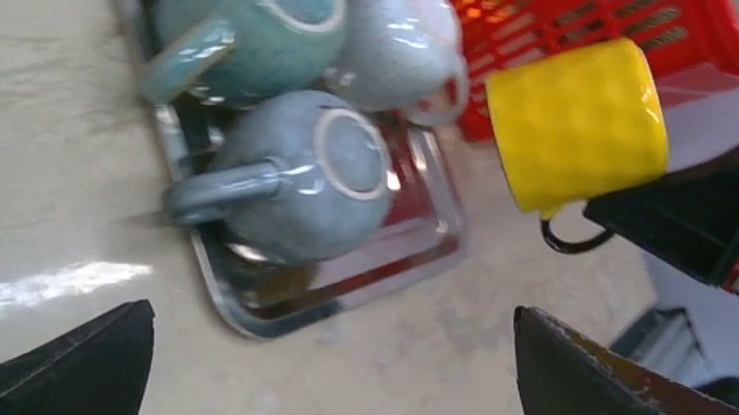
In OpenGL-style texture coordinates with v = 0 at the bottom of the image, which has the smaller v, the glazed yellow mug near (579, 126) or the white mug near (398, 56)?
The glazed yellow mug

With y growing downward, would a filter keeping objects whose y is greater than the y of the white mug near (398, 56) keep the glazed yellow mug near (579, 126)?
Yes

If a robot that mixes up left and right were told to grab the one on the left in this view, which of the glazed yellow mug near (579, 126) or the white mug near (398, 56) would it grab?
The glazed yellow mug

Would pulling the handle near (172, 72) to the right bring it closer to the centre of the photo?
Yes

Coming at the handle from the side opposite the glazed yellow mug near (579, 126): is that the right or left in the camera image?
Left

